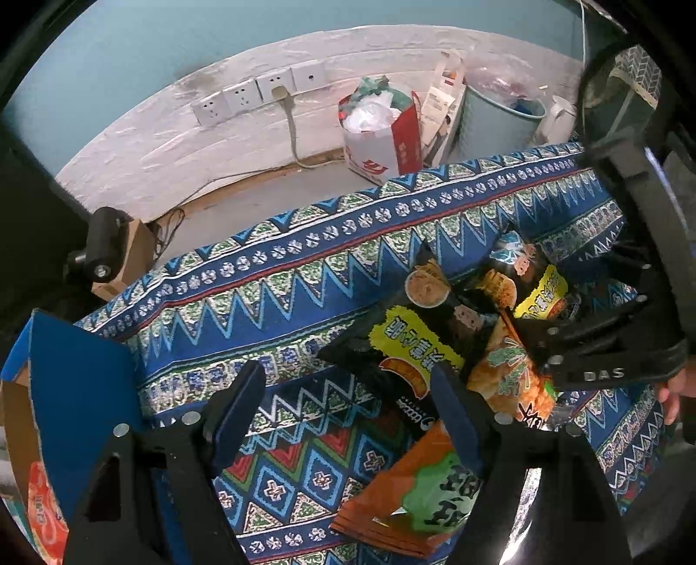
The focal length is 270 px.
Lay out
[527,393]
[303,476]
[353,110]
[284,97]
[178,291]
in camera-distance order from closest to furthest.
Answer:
[527,393] → [303,476] → [178,291] → [353,110] → [284,97]

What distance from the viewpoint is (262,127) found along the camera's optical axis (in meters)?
0.577

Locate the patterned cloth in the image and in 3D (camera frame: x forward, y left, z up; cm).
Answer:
(305, 261), at (19.5, 3.1, 2.4)

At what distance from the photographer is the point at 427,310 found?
142 mm

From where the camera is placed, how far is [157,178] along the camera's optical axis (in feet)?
1.887

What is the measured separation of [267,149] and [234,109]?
0.166 metres

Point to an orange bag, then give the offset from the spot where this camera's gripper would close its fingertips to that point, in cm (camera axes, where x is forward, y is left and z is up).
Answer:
[509, 374], offset (-0.3, -9.4, -1.2)

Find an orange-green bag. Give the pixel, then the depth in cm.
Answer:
(426,491), 11.4 cm

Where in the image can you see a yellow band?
(418, 348)

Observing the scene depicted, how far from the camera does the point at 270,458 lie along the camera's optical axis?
0.146 meters

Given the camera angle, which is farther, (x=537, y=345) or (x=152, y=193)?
(x=152, y=193)

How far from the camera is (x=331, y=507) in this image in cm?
13.4

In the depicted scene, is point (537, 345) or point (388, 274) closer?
point (537, 345)

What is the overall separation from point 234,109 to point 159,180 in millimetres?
308

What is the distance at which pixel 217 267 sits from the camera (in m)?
0.189

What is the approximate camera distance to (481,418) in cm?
7.2

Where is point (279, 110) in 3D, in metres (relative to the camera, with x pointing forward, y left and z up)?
(0.547, 0.170, 0.465)

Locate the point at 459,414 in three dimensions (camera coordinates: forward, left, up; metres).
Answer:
(0.079, -0.039, -0.041)

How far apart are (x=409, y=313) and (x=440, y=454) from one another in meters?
0.083

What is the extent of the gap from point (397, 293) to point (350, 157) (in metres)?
0.568

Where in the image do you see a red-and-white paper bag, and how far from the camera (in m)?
[384, 134], 0.458 m

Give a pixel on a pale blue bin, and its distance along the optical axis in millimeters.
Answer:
[500, 117], 455 millimeters

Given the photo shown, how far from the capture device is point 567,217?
203 millimetres
